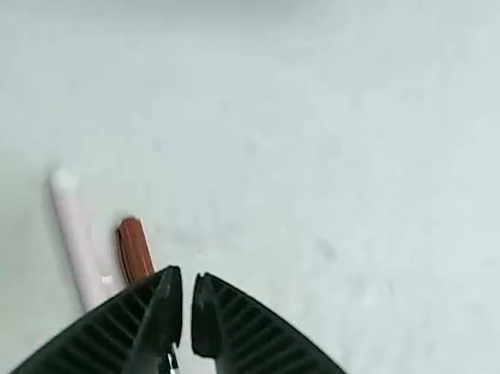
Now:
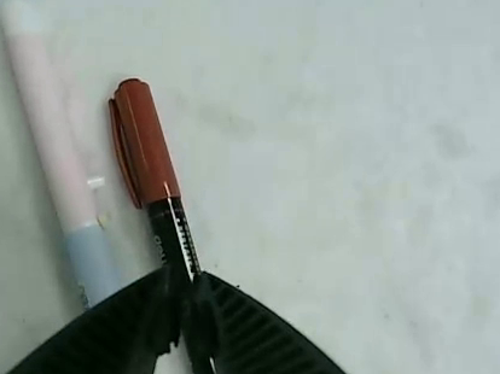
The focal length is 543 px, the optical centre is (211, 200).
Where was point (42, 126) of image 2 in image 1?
[74, 245]
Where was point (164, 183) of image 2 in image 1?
hidden
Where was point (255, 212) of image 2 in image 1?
hidden
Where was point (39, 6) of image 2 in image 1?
[73, 171]
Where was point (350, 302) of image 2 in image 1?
hidden
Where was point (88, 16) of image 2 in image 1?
[103, 176]
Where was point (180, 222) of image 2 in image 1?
hidden
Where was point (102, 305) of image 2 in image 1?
on the gripper
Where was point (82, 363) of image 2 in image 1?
on the gripper
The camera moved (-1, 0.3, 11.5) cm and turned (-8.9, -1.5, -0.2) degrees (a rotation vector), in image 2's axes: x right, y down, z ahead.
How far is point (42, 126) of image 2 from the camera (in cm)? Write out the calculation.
In image 1: (74, 245)
Lens distortion: small
Corrected for the turn = (74, 245) rotated by (8.9, 1.5, 0.2) degrees = (89, 160)
Shift in x = 89 - 42 = 47 px
Pixels from centre = 89 - 211 = -122 px
Depth = (focal length * move right - pixels from centre * move ahead) / shift = (543 * (-1) - (-122) * 11.5) / 47 = (-543 - (-1403)) / 47 = 860 / 47 = 18.3 cm
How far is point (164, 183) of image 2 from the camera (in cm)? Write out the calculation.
In image 1: hidden, so can't triangulate
Estimated depth: about 17.2 cm
